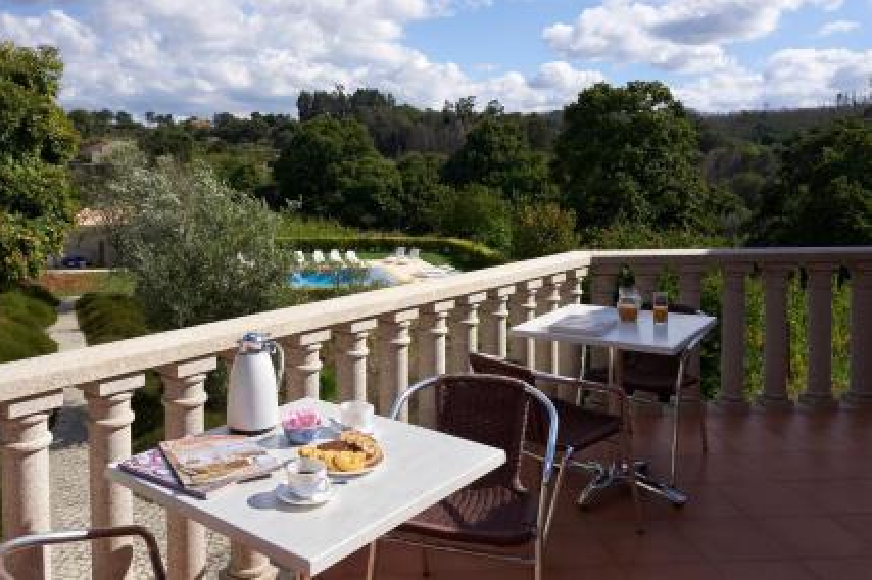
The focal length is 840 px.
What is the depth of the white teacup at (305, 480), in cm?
167.0
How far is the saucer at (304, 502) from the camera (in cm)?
165.9
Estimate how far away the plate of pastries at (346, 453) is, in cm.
187.8
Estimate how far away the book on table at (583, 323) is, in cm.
354.4
